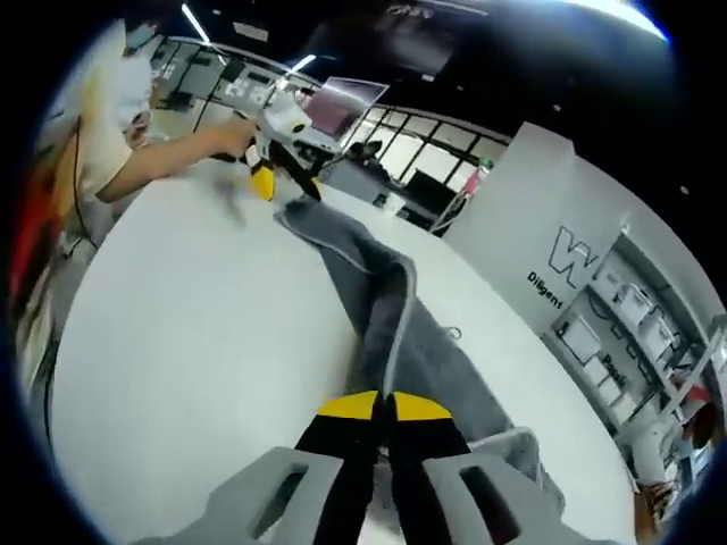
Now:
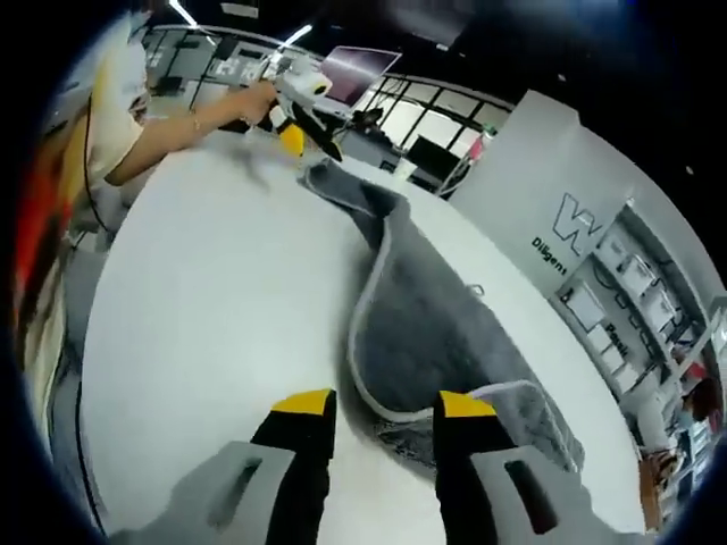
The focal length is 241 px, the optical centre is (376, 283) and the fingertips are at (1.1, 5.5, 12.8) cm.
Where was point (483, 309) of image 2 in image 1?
[458, 354]
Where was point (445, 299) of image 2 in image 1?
[418, 345]
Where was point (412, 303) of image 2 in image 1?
[388, 352]
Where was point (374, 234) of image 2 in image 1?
[344, 274]
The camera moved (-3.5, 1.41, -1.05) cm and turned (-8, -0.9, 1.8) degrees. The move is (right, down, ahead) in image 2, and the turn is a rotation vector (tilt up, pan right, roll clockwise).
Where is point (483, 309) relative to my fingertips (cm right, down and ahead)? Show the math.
In image 1: (458, 354)
Lens distortion: small
Without the rotation = (458, 354) rotated by (8, 0.9, -1.8) degrees = (461, 316)
Parallax in x = 461 − 483 = -22 px
Pixels from centre = 461 − 376 = 85 px
Depth = (focal length × move right − pixels from centre × move ahead) / parallax = (241 × (-3.5) − 85 × (-1.05)) / (-22) = (-843.5 − (-89.25)) / (-22) = -754.25 / (-22) = 34.3 cm
Right of the camera ≈ 16.5 cm
Down from the camera ≈ 4.0 cm
From the fingertips = (right, down, depth) − fingertips = (16.5, 4.0, 34.3) − (1.1, 5.5, 12.8) = (15.4, -1.5, 21.5) cm
If I closed now, would that point be between the fingertips? no
